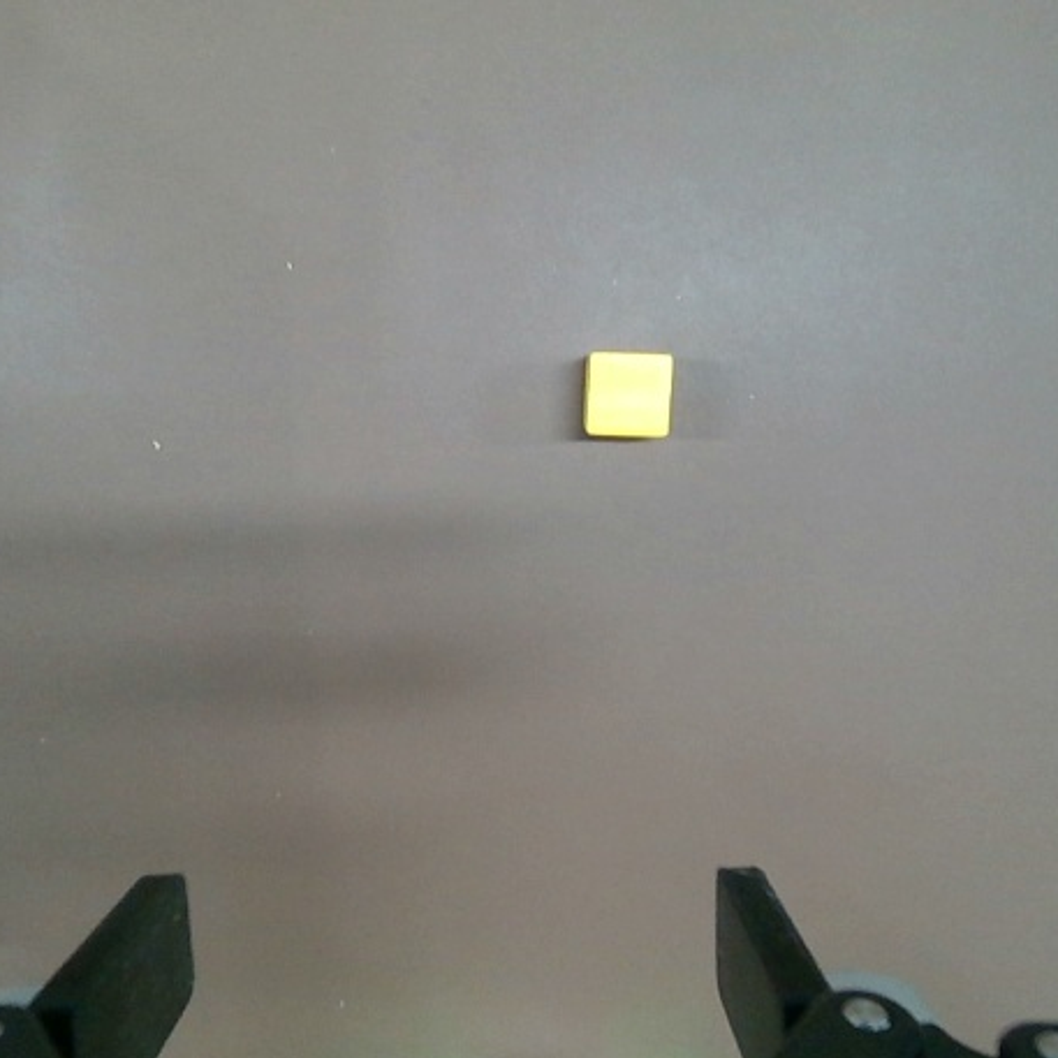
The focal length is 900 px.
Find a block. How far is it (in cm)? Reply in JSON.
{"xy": [628, 383], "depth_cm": 54.2}
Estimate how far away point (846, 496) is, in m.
0.594
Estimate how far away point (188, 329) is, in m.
0.593
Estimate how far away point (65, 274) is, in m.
0.589
